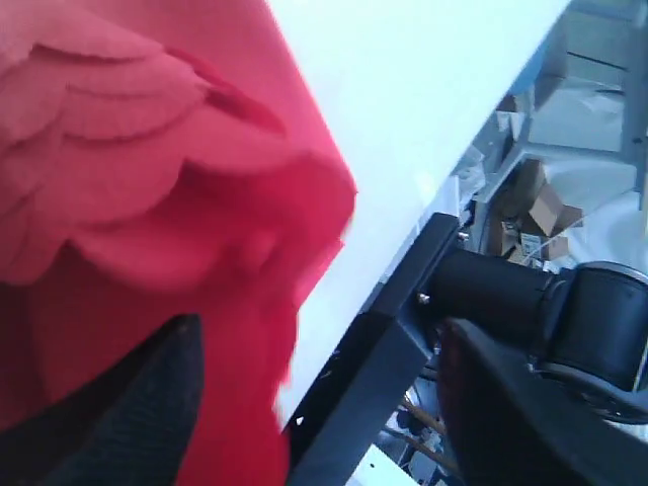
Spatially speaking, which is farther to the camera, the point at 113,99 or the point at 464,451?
the point at 113,99

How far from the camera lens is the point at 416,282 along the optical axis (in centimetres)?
40.1

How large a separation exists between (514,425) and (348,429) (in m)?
0.426

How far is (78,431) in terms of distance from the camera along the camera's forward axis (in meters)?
0.069

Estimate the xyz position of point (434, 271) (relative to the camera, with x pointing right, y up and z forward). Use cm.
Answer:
(9.3, -4.3, 41.2)

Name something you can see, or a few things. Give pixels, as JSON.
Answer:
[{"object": "red cloth", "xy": [153, 181]}]

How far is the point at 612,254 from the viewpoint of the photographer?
213.0 centimetres

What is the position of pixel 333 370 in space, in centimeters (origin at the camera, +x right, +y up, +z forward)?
(1.0, -12.9, 43.0)

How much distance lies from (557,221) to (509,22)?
1.792 m

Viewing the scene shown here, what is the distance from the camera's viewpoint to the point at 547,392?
8.5 cm

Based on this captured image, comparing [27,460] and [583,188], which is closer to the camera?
[27,460]

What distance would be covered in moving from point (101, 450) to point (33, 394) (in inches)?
5.78

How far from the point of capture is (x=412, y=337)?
0.425 meters

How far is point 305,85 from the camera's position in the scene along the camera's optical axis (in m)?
0.272

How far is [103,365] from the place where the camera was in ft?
0.637

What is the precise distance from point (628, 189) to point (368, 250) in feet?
6.723

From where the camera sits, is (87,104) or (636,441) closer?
(636,441)

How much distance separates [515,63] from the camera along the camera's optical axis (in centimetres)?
51.0
